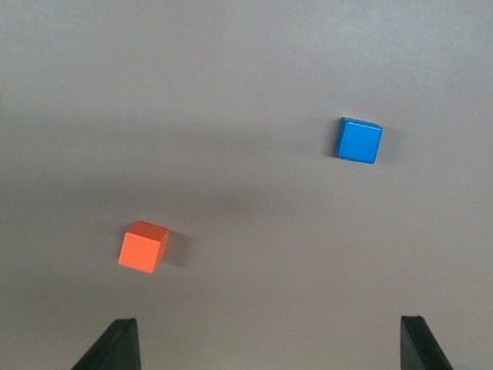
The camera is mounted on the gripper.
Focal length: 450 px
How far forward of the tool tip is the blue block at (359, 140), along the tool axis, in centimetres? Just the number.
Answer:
42.6
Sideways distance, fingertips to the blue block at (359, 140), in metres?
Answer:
right: 0.093
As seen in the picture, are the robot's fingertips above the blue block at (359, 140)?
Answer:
no
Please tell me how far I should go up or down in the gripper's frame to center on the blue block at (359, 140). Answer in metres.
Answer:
up: 0.039
